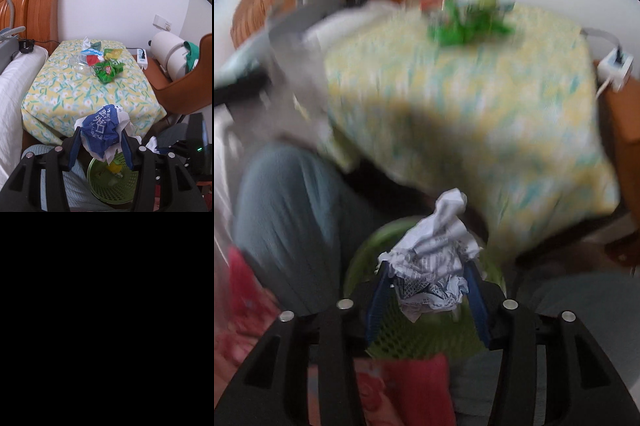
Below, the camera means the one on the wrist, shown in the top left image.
If you stretched a string from the floral cloth at (69, 91) straight to the crumpled blue-and-white wrapper at (102, 132), how long would it be (centimetres)? Just the number.

18.1

I want to know how far the floral cloth at (69, 91) is from the camera. Measure in centimetres. Just the number.

24.7

Tell me how far into the scene the crumpled blue-and-white wrapper at (102, 132) sits, measured from the camera. Measure in centimetres. Just the number.

10.6

the camera and pixel (55, 142) more than 20 cm apart? Answer yes or no.

yes

What's the as-the-crow-flies distance from pixel (55, 142) to pixel (172, 39) (centimetres)? Just the number.

69.4

